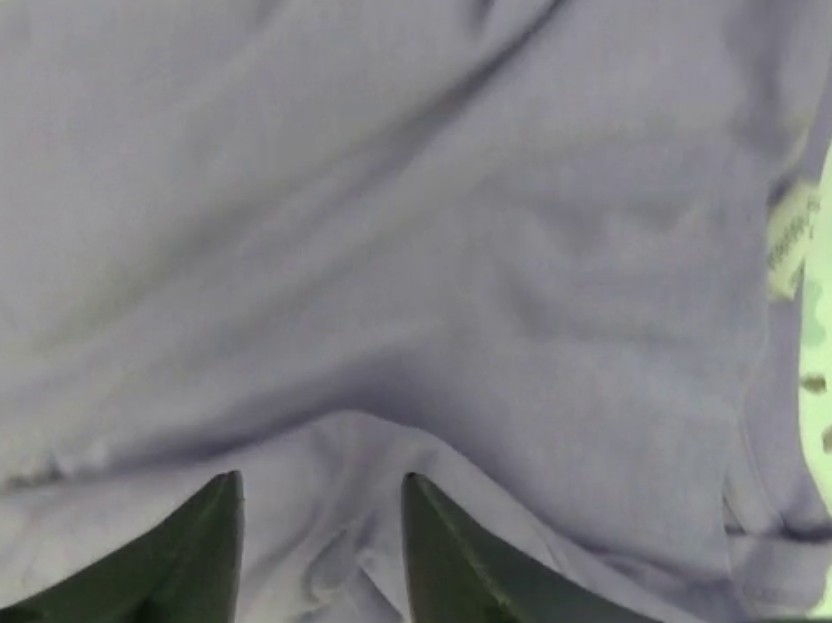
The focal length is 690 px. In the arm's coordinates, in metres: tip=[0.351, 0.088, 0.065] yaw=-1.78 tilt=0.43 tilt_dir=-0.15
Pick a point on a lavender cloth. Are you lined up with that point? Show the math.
Lavender cloth: at (330, 238)
Going straight down, the gripper lands at: (326, 387)
Gap right in the picture ~ 0.001 m
Gap up in the picture ~ 0.043 m
Picture right, in the arm's axes = (cos(yaw), sin(yaw)) = (cos(-1.78), sin(-1.78)) = (-0.208, -0.978)
Picture up, in the arm's axes = (-sin(yaw), cos(yaw)) = (0.978, -0.208)
Move = gap right * picture right + gap up * picture up = 0.001 * (-0.208, -0.978) + 0.043 * (0.978, -0.208) = (0.042, -0.010) m
Target = tip + move = (0.351, 0.088) + (0.042, -0.010) = (0.393, 0.078) m
Length of the move = sqrt(0.042**2 + (-0.010)**2) = 0.043 m
Lined up (within 0.02 m)? 0.043 >= 0.02, so no
